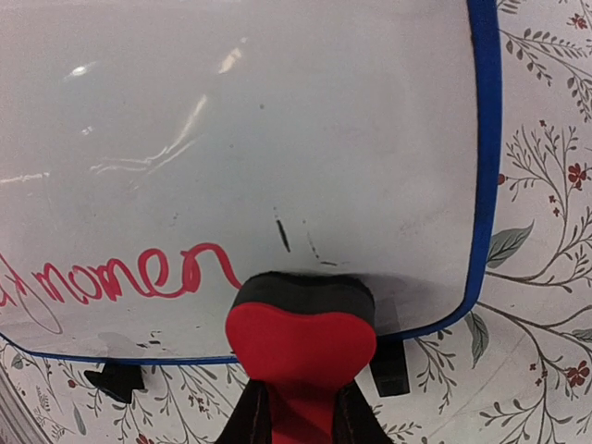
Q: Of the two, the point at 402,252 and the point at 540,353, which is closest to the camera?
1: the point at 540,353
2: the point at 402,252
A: 2
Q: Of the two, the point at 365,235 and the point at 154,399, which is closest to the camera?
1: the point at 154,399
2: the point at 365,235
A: 2
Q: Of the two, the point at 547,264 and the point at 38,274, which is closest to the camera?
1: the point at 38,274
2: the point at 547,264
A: 1
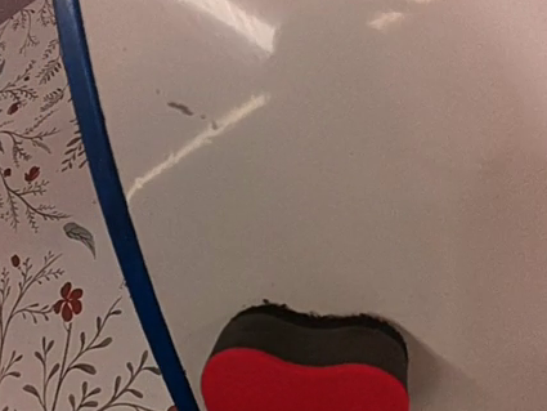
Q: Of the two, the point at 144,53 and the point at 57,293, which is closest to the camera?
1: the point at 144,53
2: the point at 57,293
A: 1
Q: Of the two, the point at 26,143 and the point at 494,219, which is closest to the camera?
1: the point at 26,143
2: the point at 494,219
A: 2
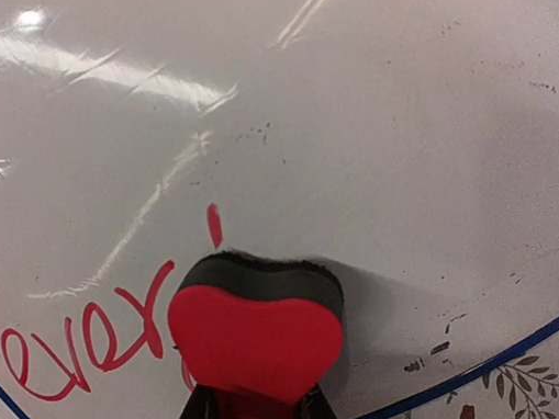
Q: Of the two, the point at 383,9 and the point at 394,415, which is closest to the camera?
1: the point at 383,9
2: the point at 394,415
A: 1
